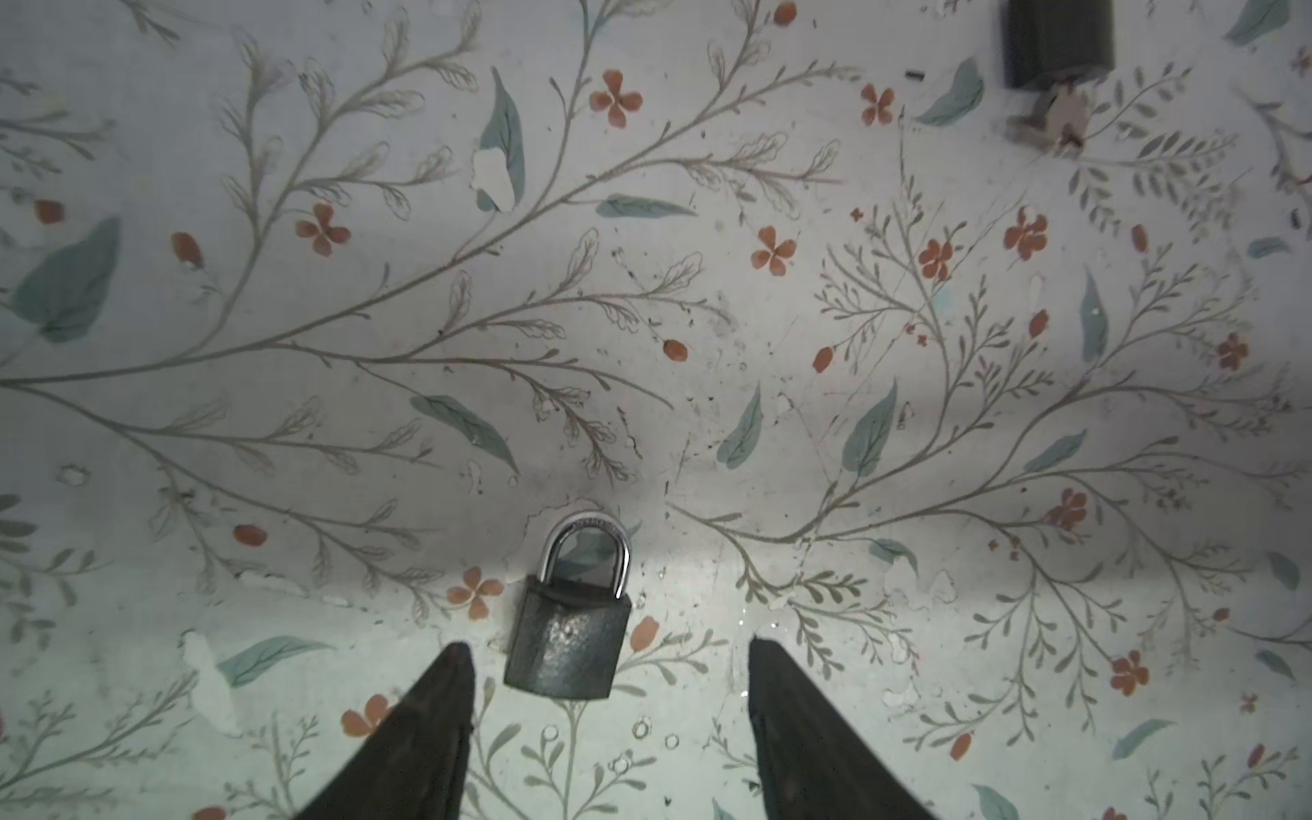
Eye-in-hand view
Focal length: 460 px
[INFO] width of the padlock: 3 centimeters
